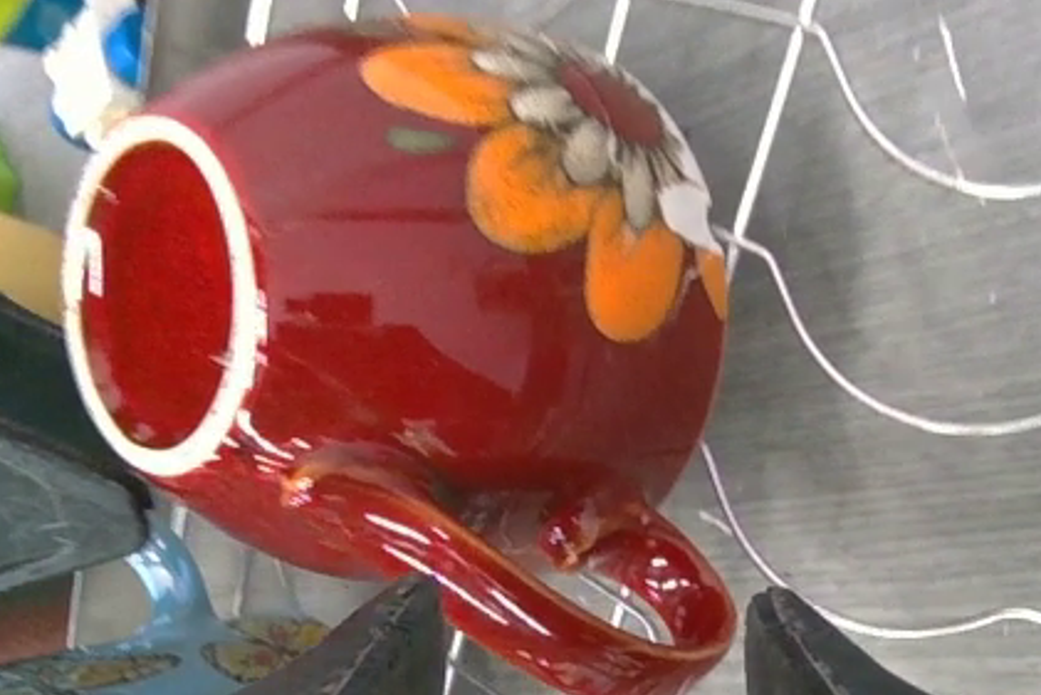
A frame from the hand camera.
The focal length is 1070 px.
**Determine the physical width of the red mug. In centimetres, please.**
Looks like 10.8 cm.

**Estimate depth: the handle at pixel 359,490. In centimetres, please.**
I'd estimate 15.3 cm.

